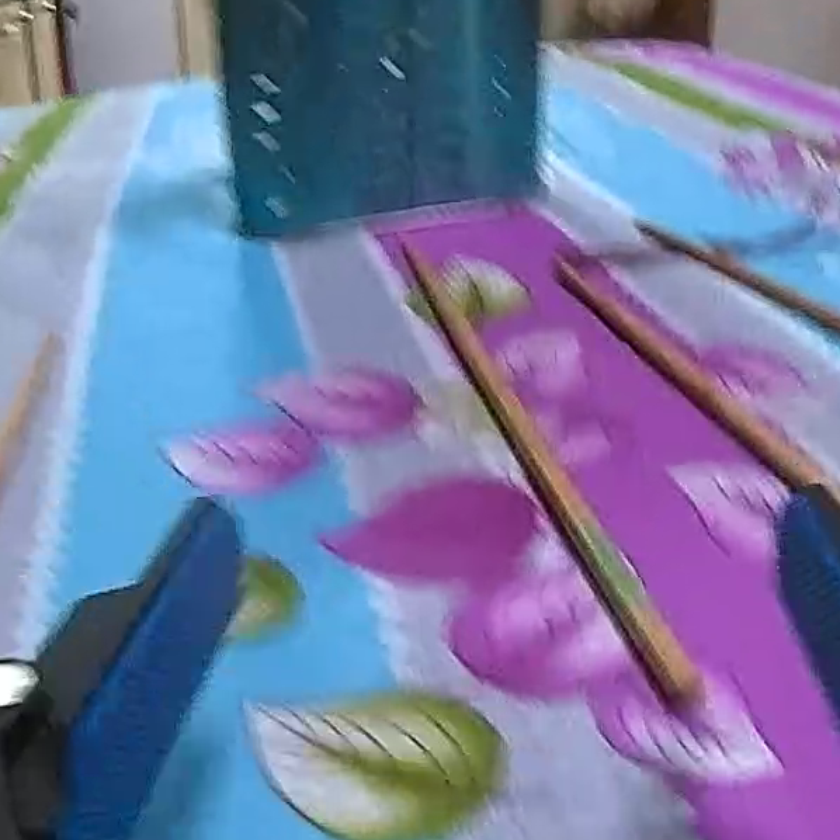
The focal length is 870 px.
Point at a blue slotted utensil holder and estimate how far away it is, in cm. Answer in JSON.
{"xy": [377, 20], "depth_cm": 33.9}
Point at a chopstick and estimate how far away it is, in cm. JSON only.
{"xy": [728, 267], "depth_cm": 32.3}
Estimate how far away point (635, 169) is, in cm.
44.3
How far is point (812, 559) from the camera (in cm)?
10.4
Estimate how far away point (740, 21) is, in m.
1.513
